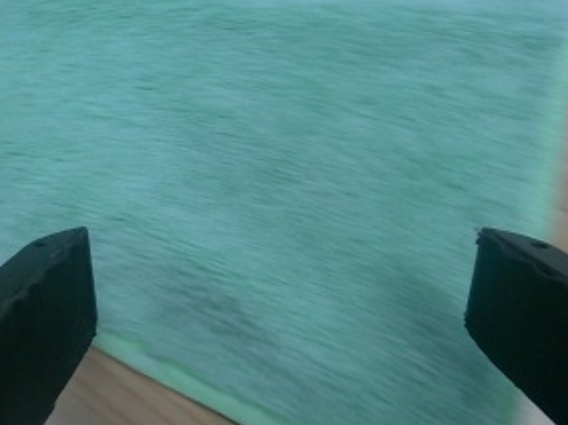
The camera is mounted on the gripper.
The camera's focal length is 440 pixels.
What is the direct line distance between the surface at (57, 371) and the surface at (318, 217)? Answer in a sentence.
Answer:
It's about 81mm.
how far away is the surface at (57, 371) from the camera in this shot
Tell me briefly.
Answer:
Looks like 71mm.
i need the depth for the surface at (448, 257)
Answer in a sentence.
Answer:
The depth is 126mm.
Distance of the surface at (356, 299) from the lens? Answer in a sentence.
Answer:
The depth is 120mm.
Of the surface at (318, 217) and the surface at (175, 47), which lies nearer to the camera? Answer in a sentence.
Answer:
That's the surface at (318, 217).
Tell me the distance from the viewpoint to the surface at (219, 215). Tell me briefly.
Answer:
Looks like 130mm.
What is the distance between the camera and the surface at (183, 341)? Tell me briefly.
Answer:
113mm or so.
